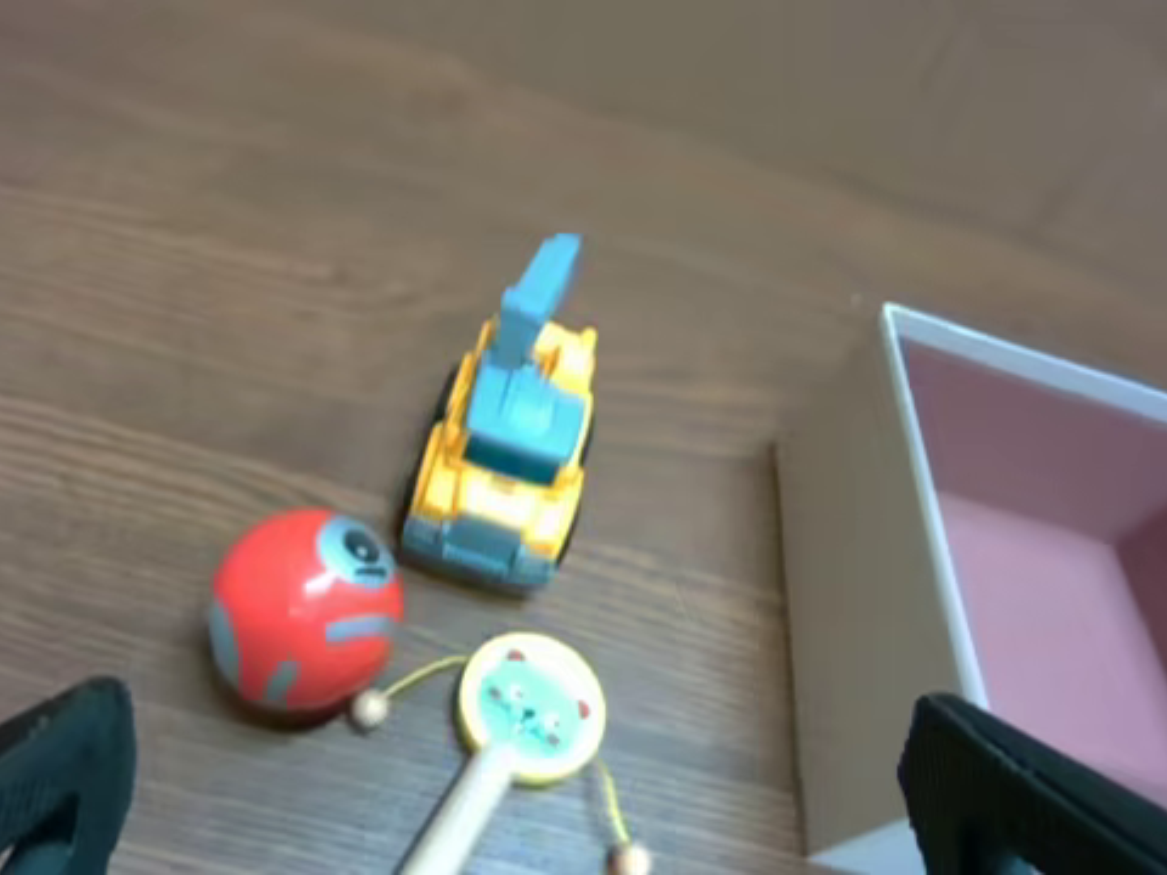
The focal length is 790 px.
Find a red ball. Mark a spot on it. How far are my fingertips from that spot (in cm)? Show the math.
Where the fingertips would meet: pixel (516, 719), depth ≈ 9.5 cm
Red ball: pixel (307, 586), depth ≈ 21.9 cm
Ahead = object depth - fingertip depth = 21.9 - 9.5 = 12.4 cm
Right of the fingertips ≈ -5.9 cm
Down from the fingertips ≈ 0.7 cm
Straight-line distance = √(ahead² + right² + down²) = √(12.4² + (-5.9)² + 0.7²) = 13.7 cm
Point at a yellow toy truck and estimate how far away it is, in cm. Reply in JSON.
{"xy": [489, 511], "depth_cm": 26.8}
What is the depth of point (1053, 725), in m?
0.32
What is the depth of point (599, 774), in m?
0.27
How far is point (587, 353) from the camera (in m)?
0.30
